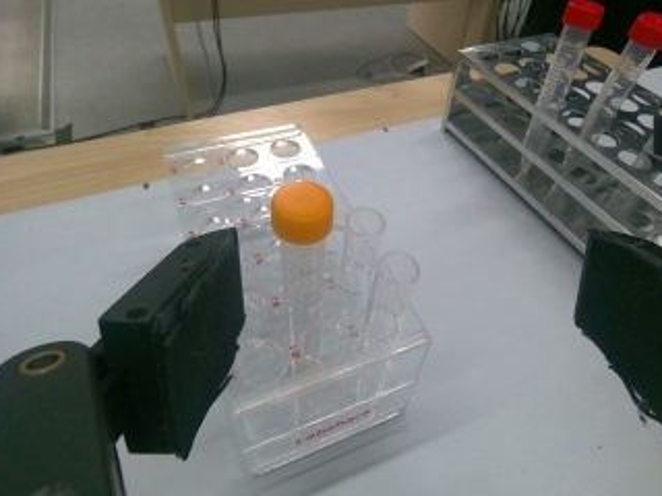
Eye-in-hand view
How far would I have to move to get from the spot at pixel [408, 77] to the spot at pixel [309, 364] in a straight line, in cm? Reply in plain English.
As the crow flies, the spot at pixel [408, 77] to the spot at pixel [309, 364] is 191.8 cm.

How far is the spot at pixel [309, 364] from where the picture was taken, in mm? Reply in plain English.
The camera is separated from the spot at pixel [309, 364] by 166 mm.

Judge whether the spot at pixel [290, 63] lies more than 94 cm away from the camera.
yes

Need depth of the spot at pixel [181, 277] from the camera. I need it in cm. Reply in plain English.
From where the picture was taken, the spot at pixel [181, 277] is about 7.8 cm away.

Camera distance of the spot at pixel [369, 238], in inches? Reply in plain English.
In camera coordinates, the spot at pixel [369, 238] has a depth of 6.6 in.

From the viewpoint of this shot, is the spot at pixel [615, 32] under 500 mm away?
no

